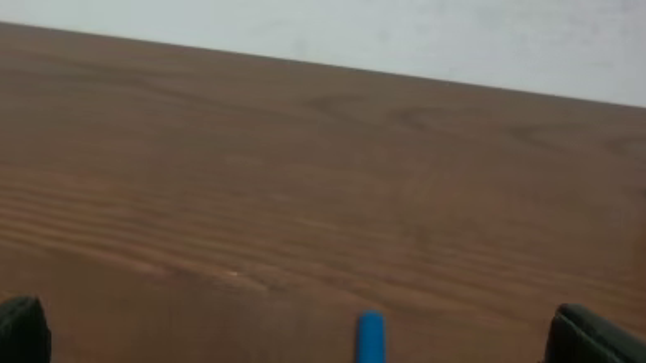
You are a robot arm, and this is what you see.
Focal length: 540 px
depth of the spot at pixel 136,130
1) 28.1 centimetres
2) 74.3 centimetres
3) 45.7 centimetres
3)
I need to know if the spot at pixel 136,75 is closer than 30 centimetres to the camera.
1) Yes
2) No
2)
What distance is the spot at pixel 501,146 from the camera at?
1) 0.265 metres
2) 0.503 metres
2)
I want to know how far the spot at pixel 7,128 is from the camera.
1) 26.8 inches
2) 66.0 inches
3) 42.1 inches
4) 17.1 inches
4)
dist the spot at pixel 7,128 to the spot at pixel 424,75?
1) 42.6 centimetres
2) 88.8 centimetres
1)
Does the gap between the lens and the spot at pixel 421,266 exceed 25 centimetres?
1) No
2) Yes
2)
